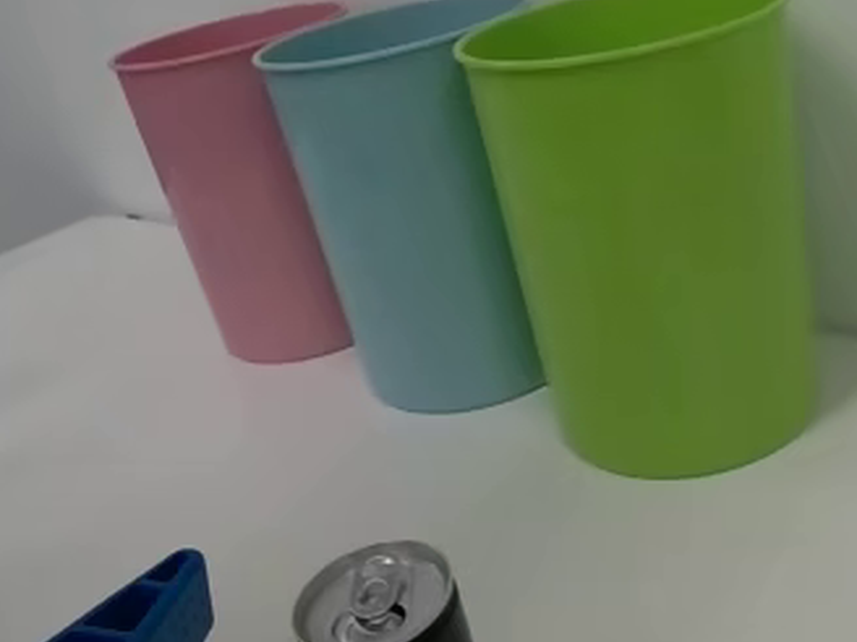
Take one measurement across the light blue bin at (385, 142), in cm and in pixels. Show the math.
True size ≈ 25.9 cm
Edges: (389, 8), (408, 407)
Size in pixels = √((408 - 389)² + (407 - 8)²) = 399 px
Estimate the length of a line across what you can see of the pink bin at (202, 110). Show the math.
True size ≈ 25.3 cm
Edges: (228, 20), (233, 354)
Size in pixels = √((233 - 228)² + (354 - 20)²) = 334 px
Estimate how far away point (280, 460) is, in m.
0.611
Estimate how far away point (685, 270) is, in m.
0.476
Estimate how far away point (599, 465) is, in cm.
54.5
